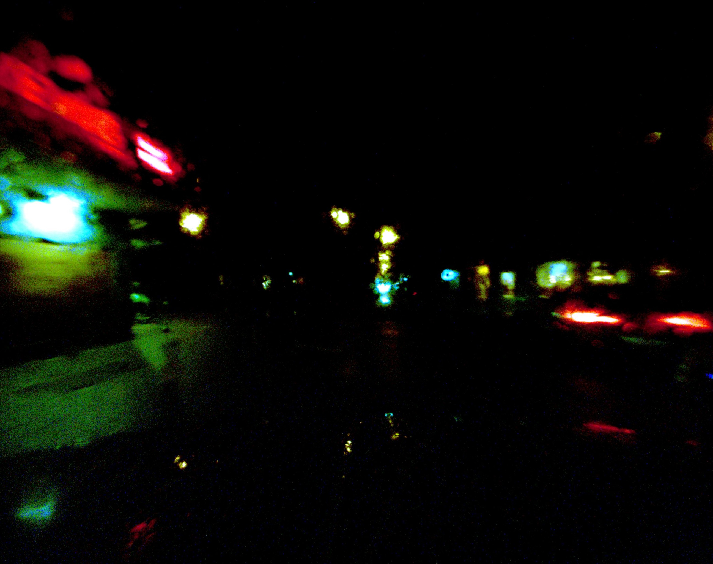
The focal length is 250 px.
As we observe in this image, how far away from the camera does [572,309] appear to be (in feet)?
17.0

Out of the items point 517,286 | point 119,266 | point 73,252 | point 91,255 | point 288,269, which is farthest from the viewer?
point 288,269

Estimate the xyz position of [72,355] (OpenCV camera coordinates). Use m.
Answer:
(-6.34, 1.55, 5.56)

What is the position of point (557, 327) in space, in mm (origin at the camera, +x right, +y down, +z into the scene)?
(4531, 960, 5681)

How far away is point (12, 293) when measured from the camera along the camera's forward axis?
15.4ft

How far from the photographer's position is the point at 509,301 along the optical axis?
20763 millimetres

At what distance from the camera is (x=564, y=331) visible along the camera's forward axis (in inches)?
205

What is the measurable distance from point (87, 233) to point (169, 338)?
11.6ft

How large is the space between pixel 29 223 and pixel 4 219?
33cm

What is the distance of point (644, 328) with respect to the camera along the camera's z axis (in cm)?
408

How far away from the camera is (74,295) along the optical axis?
18.5ft

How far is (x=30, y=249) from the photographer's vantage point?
195 inches

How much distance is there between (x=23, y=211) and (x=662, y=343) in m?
11.6

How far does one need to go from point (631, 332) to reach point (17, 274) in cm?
1108

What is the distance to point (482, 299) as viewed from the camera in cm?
2489

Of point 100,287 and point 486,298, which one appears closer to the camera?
point 100,287

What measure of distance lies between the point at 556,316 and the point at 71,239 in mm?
11277

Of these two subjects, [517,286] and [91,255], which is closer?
[91,255]

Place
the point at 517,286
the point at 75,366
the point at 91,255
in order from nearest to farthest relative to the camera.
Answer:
the point at 75,366 < the point at 91,255 < the point at 517,286

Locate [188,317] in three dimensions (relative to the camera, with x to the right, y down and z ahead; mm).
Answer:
(-9104, 1777, 13456)

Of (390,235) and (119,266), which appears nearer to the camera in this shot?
(119,266)

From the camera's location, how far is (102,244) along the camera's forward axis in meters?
6.21

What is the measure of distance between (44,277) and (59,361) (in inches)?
70.6
